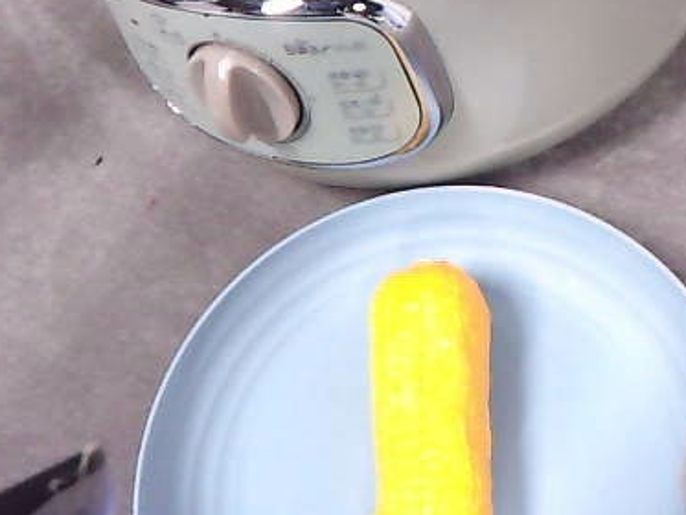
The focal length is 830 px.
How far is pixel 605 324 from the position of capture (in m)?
0.28

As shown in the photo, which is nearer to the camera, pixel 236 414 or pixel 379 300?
pixel 379 300

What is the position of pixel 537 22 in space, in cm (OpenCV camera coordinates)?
(6.0, -7.2, 25.8)

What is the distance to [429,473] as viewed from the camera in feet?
0.81

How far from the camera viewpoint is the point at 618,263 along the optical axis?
28.0 centimetres

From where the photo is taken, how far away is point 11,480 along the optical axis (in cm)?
33.3

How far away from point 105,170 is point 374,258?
15.3cm

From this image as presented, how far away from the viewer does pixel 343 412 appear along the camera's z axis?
0.982ft

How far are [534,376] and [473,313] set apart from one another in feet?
0.13

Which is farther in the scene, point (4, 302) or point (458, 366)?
point (4, 302)

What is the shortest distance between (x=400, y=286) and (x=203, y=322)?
0.271 feet

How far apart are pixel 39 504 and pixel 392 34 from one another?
191 millimetres

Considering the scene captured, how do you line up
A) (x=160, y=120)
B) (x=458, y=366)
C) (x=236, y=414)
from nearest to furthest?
(x=458, y=366) → (x=236, y=414) → (x=160, y=120)

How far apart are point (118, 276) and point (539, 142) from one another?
0.19 metres

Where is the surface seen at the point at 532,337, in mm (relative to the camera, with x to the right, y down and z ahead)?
(68, 29, 291)

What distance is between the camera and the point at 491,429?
0.28 meters

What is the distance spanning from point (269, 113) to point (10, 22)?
0.851ft

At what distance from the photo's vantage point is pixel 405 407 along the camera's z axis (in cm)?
25.5

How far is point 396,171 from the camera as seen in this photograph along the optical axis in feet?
1.02

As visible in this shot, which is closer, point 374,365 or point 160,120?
point 374,365

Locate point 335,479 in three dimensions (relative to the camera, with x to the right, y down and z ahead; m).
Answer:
(-0.003, 0.078, 0.288)

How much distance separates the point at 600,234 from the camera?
283mm

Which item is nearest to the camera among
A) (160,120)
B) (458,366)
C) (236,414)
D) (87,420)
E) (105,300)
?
(458,366)
